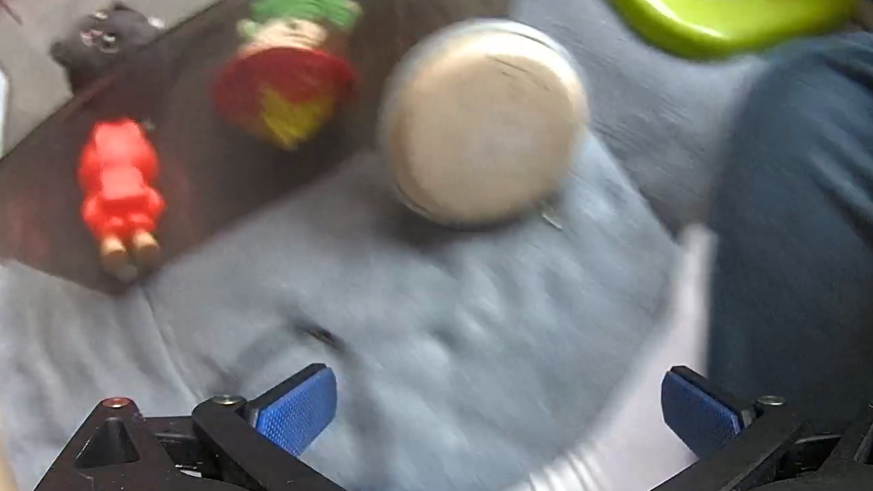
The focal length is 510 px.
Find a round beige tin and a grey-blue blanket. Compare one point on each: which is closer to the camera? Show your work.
Round beige tin: pixel (483, 131), depth ≈ 21.1 cm
Grey-blue blanket: pixel (429, 328), depth ≈ 23.4 cm
Depths: 21.1 < 23.4
Closer: round beige tin
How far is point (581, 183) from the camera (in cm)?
26.5
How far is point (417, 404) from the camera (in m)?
0.223
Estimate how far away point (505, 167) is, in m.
0.227
